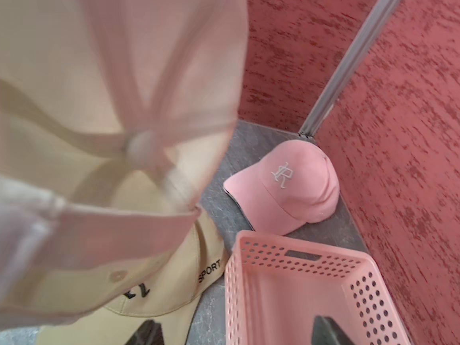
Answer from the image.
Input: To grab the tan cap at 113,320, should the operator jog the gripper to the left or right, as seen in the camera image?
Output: Left
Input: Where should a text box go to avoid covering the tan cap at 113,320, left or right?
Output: Right
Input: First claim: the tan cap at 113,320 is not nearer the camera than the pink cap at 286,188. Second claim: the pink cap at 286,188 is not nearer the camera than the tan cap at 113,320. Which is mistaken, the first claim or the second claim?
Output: The first claim
